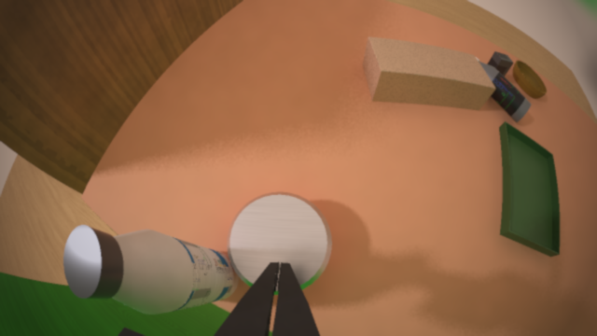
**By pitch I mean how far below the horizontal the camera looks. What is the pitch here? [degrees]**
64 deg

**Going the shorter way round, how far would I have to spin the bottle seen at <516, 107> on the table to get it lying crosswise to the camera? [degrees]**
54 deg

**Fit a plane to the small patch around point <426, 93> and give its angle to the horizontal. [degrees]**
90 deg

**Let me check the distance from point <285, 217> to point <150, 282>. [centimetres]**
11.4 centimetres

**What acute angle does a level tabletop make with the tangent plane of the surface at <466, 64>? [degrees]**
0 deg

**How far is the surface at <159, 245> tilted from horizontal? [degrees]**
69 deg

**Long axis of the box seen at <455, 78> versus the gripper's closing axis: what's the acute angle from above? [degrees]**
1 deg

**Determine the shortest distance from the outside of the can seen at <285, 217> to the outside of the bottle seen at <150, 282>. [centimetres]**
0.5 centimetres

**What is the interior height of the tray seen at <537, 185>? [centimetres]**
1.6 centimetres

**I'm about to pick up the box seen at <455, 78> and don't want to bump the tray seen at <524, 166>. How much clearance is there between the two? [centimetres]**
4.3 centimetres

